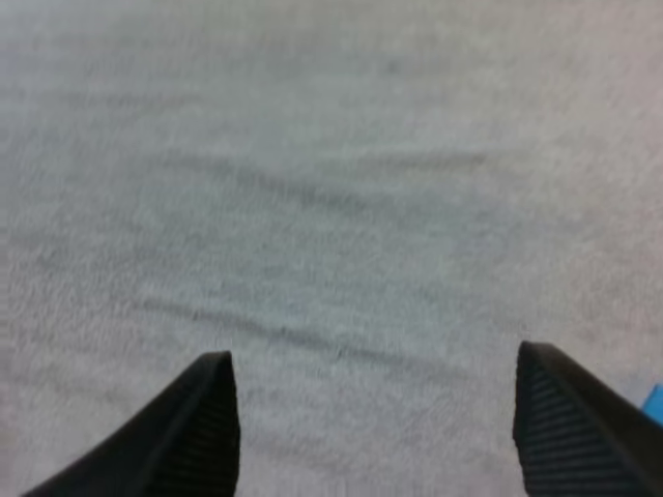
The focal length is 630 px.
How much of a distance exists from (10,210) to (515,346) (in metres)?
0.402

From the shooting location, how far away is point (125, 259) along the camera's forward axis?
0.468m

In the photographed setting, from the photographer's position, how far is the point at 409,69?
0.526m

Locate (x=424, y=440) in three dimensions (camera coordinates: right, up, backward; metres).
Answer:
(0.049, -0.106, -0.368)

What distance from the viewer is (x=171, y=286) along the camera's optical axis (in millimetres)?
449

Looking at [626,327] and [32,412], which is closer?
[626,327]

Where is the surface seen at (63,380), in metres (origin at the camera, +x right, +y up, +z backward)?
(-0.183, -0.082, -0.424)

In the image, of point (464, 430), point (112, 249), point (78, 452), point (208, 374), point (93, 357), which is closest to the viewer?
point (208, 374)

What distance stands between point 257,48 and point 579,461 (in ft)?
1.753

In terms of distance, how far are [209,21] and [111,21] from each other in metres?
0.104

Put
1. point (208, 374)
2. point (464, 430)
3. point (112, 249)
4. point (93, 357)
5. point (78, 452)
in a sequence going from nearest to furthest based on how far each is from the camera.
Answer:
point (208, 374), point (464, 430), point (78, 452), point (93, 357), point (112, 249)

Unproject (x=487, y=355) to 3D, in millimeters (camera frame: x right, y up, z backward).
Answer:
(91, -60, -388)

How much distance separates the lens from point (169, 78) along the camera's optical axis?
0.565m

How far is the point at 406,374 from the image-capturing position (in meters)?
0.389

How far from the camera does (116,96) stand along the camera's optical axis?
0.563 metres

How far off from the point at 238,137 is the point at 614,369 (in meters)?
0.325

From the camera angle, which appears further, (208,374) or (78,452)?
(78,452)

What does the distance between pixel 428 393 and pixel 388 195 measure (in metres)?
0.152

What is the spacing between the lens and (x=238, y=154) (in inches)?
19.85

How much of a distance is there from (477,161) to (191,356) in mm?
246

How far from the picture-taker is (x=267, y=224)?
46.4 centimetres

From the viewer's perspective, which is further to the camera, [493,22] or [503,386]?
[493,22]

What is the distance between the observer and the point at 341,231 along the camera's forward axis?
1.480 feet
